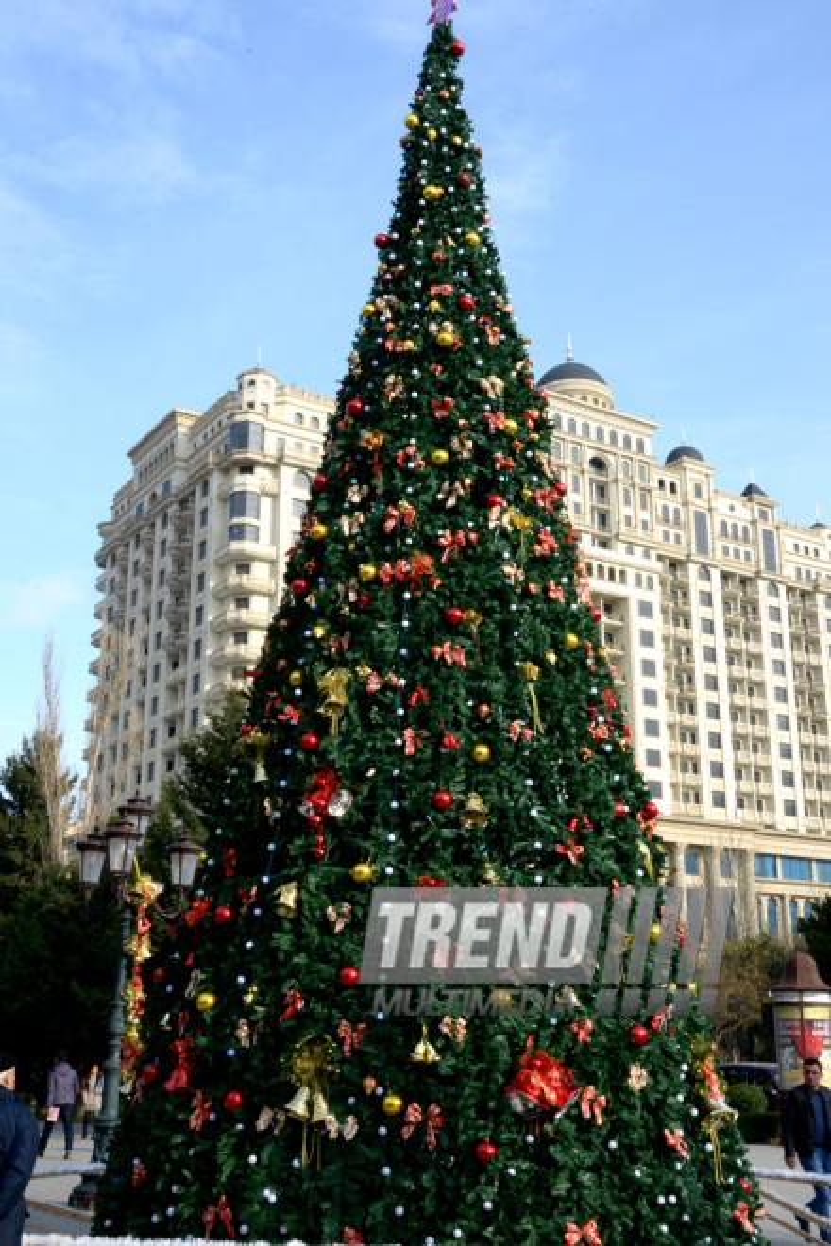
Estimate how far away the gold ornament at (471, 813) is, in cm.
588.3
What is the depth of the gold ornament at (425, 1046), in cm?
542.6
